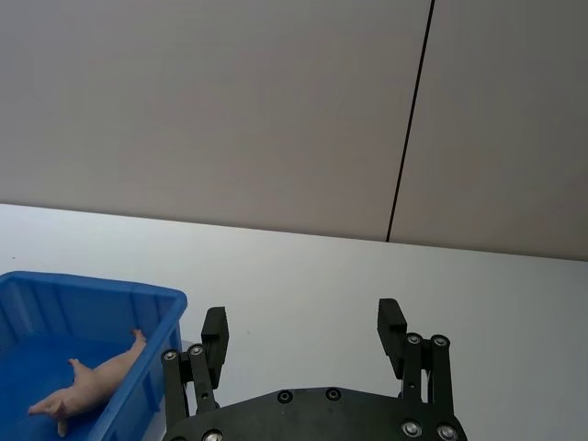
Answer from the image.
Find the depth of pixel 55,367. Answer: About 325 millimeters.
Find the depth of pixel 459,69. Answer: About 436 millimeters.
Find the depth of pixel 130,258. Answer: About 484 millimeters.
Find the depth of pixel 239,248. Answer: About 519 millimeters.
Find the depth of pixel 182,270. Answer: About 469 millimeters.
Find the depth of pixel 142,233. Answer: About 537 millimeters.
